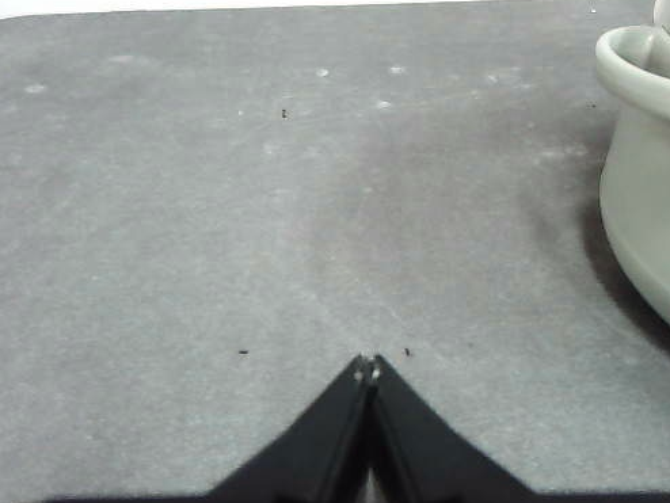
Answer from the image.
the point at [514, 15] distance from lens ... 63.0 cm
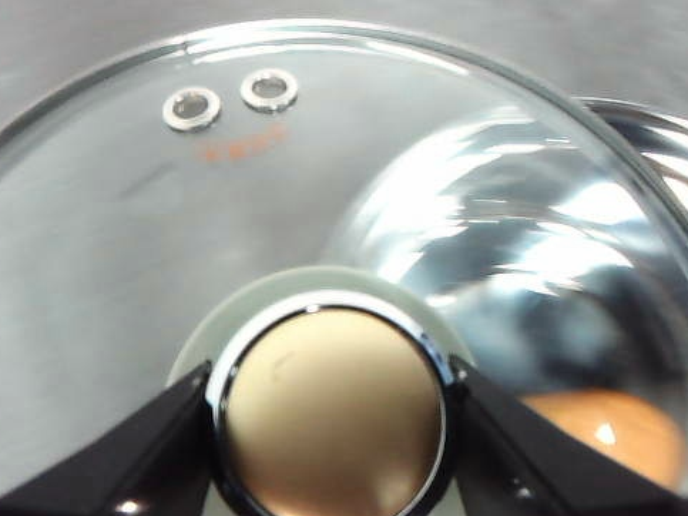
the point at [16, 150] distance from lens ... 19.5 cm
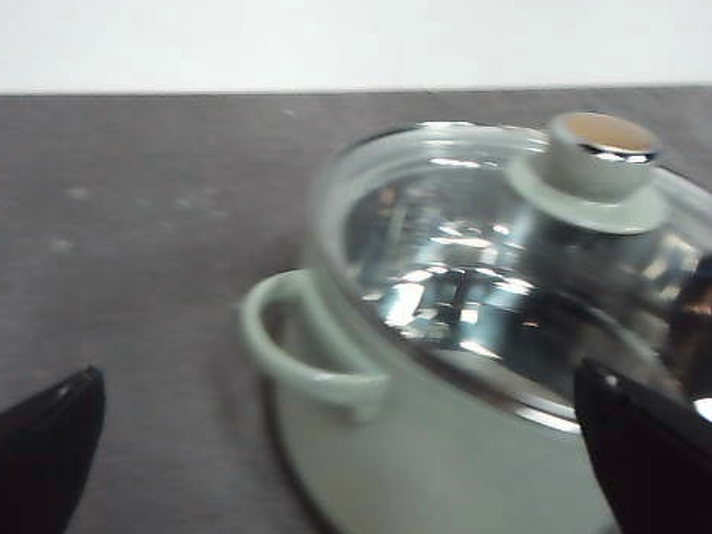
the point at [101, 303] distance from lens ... 44.8 cm
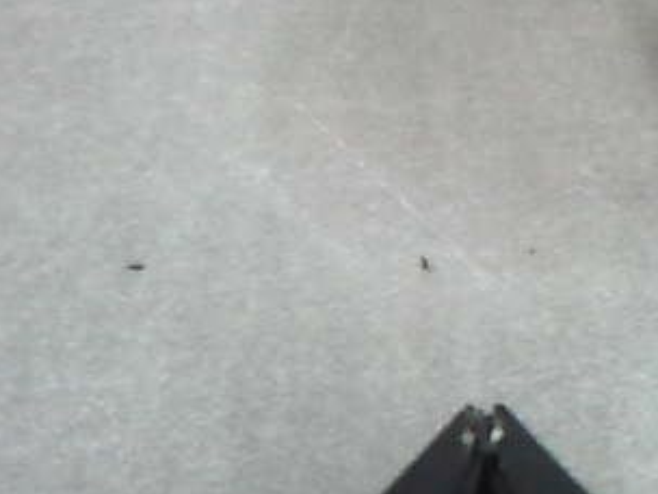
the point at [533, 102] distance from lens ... 29.6 cm
